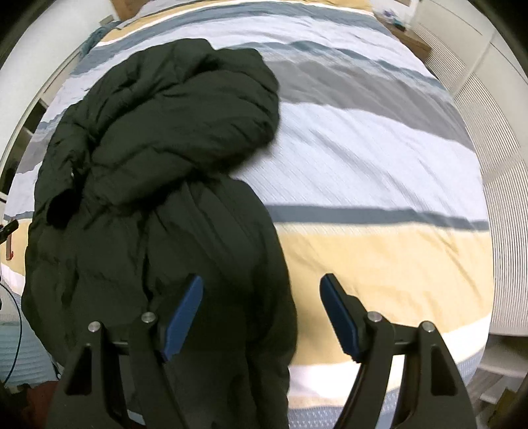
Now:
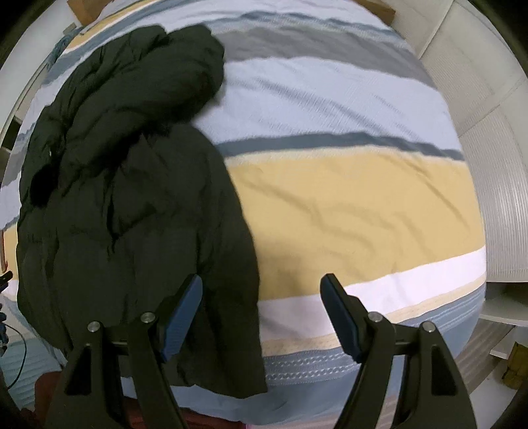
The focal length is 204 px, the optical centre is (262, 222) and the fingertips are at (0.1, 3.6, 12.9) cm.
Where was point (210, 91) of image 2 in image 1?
[264, 140]
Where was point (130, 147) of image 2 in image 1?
[170, 193]
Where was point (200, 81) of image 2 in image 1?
[258, 130]
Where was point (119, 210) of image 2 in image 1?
[157, 268]
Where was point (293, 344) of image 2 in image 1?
[311, 400]
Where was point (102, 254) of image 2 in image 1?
[136, 313]
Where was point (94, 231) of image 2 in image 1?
[125, 283]
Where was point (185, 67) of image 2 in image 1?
[242, 109]
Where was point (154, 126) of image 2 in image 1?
[199, 174]
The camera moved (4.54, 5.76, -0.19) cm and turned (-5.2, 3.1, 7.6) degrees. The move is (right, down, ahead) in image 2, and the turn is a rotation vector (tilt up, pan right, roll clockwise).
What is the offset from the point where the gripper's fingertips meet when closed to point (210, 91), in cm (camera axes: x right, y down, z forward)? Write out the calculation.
Match in image 1: (264, 140)
Lens distortion: too large to triangulate
Depth ≈ 23.3 cm
Right of the camera ≈ -7.2 cm
Down from the camera ≈ -18.0 cm
From the fingertips = (right, down, depth) − fingertips = (-7.2, -18.0, 23.3) − (0.1, 3.6, 12.9) = (-7.3, -21.6, 10.4) cm
Would the fingertips close on that exact spot? no
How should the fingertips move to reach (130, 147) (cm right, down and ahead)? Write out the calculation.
Match in image 1: (170, 193)
Lens distortion: too large to triangulate
Depth ≈ 20.2 cm
Right of the camera ≈ -16.3 cm
Down from the camera ≈ -9.3 cm
From the fingertips = (right, down, depth) − fingertips = (-16.3, -9.3, 20.2) − (0.1, 3.6, 12.9) = (-16.4, -12.9, 7.3) cm
Would the fingertips close on that exact spot? no
